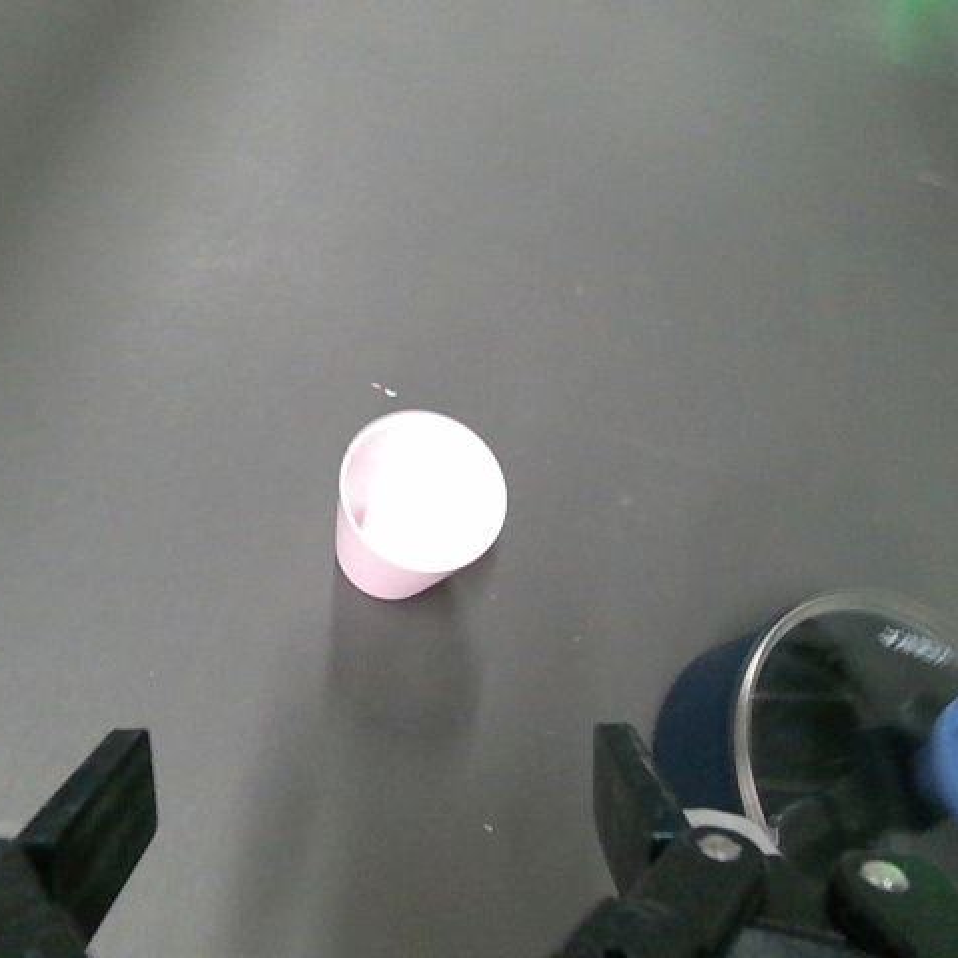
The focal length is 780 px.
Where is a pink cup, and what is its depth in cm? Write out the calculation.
Location: (422, 479)
Edge pixels: (422, 412), (422, 589)
Apparent span = 589 − 412 = 177 px
Real span ≈ 8.1 cm
Distance = focal length × real span / apparent span = 780 × 8.1 / 177 = 35.7 cm
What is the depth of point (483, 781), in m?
0.379
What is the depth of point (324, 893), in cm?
34.2
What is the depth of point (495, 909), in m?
0.357
